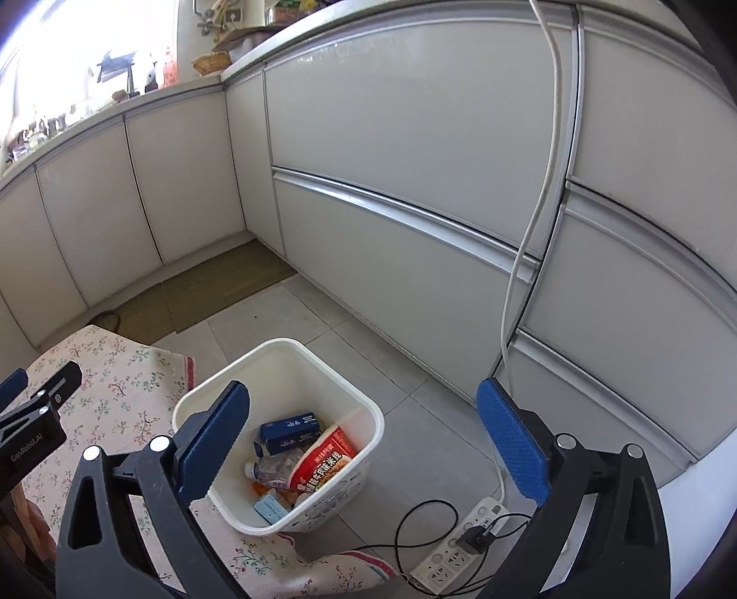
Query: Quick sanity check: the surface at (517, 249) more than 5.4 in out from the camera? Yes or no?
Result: yes
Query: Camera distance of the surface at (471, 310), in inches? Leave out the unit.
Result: 16.7
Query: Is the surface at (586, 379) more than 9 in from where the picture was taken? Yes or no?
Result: yes
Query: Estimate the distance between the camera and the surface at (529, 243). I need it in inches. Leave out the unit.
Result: 11.8
